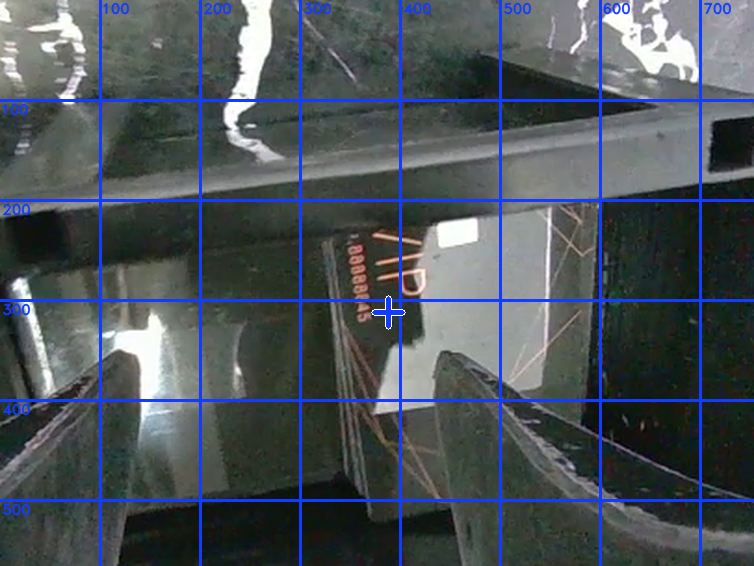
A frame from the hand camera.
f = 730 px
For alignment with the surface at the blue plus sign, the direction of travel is right.
